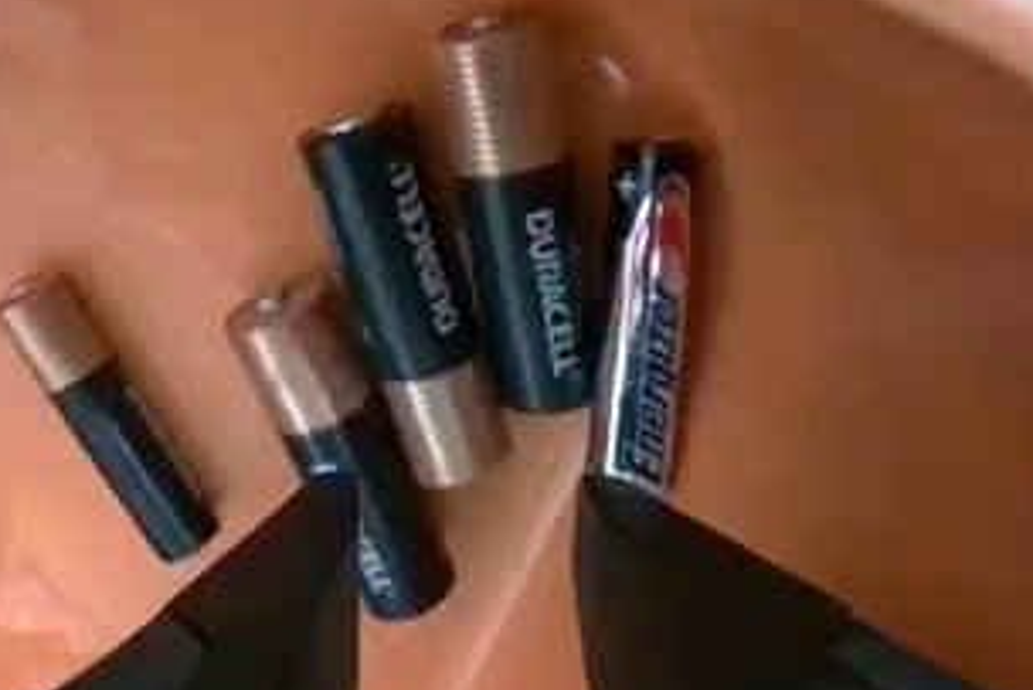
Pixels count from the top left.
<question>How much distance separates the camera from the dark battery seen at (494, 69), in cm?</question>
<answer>About 12.4 cm.</answer>
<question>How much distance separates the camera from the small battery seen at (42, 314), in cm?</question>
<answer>About 14.6 cm.</answer>
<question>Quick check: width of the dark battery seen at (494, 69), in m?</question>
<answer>About 0.014 m.</answer>
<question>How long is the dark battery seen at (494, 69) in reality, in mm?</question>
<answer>About 50 mm.</answer>
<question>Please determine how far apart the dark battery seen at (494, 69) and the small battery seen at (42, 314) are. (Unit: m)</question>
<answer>About 0.067 m.</answer>
